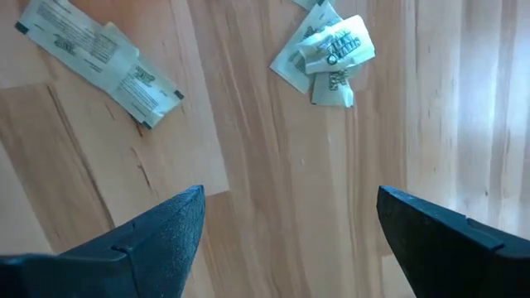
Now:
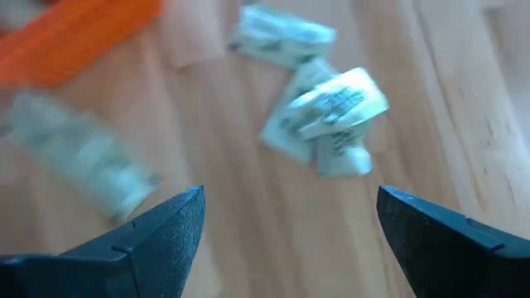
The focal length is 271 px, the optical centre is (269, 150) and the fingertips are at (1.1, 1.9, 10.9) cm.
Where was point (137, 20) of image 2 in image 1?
out of view
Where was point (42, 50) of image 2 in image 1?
out of view
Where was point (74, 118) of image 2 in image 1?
[98, 27]
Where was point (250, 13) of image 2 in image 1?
out of view
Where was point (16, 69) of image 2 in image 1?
out of view
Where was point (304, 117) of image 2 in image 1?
[311, 54]
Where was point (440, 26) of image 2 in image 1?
out of view
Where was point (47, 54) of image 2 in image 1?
out of view
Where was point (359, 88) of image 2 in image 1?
[357, 35]
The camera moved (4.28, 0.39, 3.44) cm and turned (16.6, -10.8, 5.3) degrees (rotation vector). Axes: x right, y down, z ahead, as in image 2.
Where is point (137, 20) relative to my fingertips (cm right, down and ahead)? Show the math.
Match in image 1: out of view, so can't triangulate
Depth ≈ 15.7 cm
Right of the camera ≈ -7.8 cm
Down from the camera ≈ -7.6 cm
Offset = (right, down, depth) - fingertips = (-7.8, -7.6, 15.7) - (1.1, 1.9, 10.9) = (-8.9, -9.5, 4.8) cm
Between the fingers? no
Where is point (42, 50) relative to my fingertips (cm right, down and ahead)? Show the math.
Match in image 1: out of view, so can't triangulate
Depth ≈ 12.4 cm
Right of the camera ≈ -10.6 cm
Down from the camera ≈ -4.6 cm
Offset = (right, down, depth) - fingertips = (-10.6, -4.6, 12.4) - (1.1, 1.9, 10.9) = (-11.7, -6.5, 1.5) cm
Between the fingers? no
